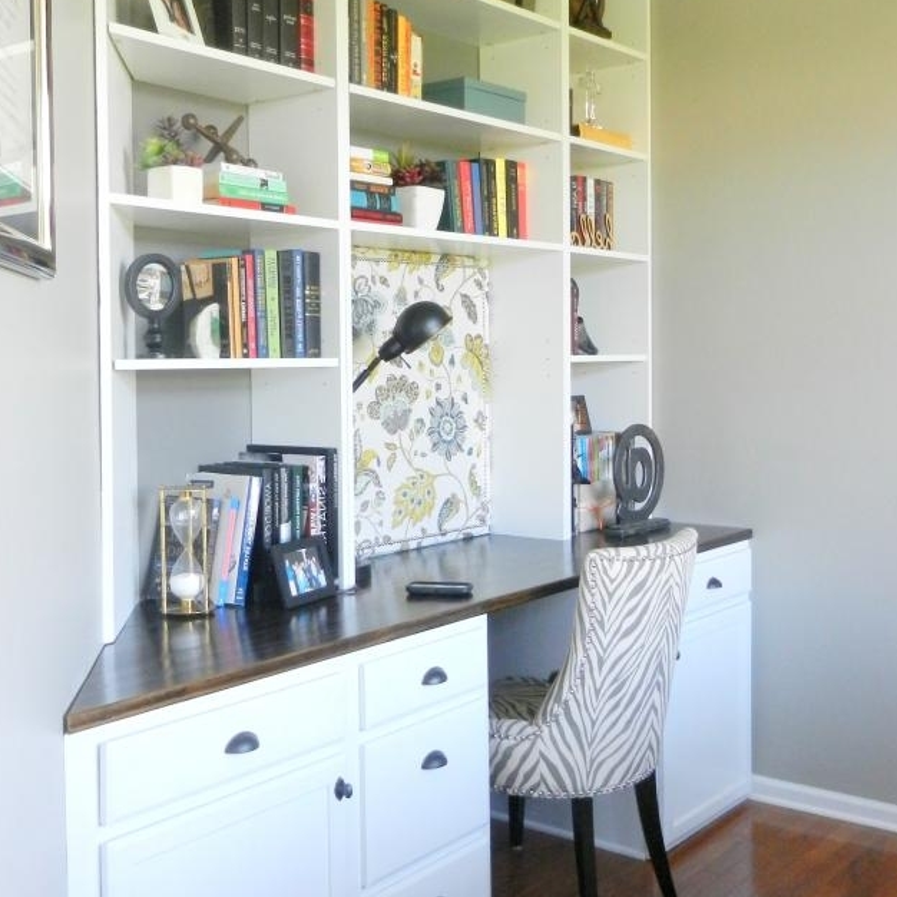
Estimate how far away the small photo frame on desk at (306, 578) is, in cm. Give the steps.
Opposite edges: (293, 540), (310, 605)
Physical size across the view ≈ 13.8 cm
Apparent size = sqrt((310 - 293)^2 + (605 - 540)^2) = 67 px
Focal length ≈ 1190 px
Distance = focal length * physical size / apparent size = 1190 * 13.8 / 67 = 245.1 cm
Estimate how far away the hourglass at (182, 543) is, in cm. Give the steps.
Opposite edges: (187, 486), (185, 618)
Physical size across the view ≈ 26.6 cm
Apparent size = sqrt((187 - 185)^2 + (618 - 486)^2) = 132 px
Distance = focal length * physical size / apparent size = 1190 * 26.6 / 132 = 239.8 cm
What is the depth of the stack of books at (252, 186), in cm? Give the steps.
Opposite edges: (203, 180), (288, 192)
Physical size across the view ≈ 17.8 cm
Apparent size = sqrt((288 - 203)^2 + (192 - 180)^2) = 86 px
Distance = focal length * physical size / apparent size = 1190 * 17.8 / 86 = 246.3 cm
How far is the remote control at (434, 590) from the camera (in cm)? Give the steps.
Opposite edges: (405, 590), (473, 591)
Physical size across the view ≈ 14.6 cm
Apparent size = sqrt((473 - 405)^2 + (591 - 590)^2) = 68 px
Distance = focal length * physical size / apparent size = 1190 * 14.6 / 68 = 255.5 cm
